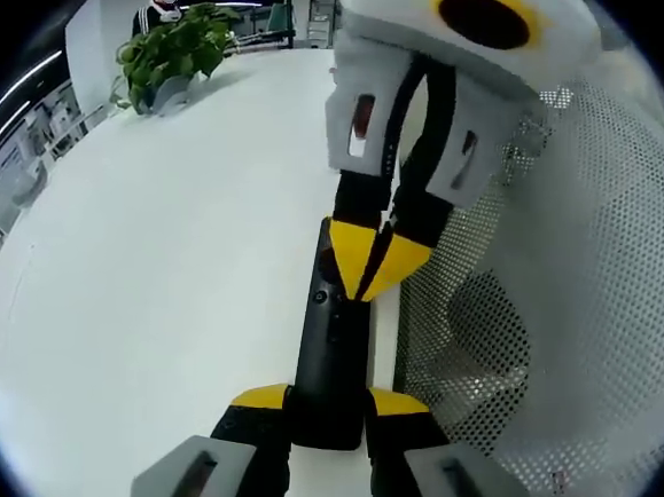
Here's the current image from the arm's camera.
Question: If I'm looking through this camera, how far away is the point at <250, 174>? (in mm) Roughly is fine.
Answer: around 236 mm

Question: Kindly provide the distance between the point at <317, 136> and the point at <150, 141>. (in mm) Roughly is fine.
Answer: around 311 mm

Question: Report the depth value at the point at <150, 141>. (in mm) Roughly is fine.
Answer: around 314 mm

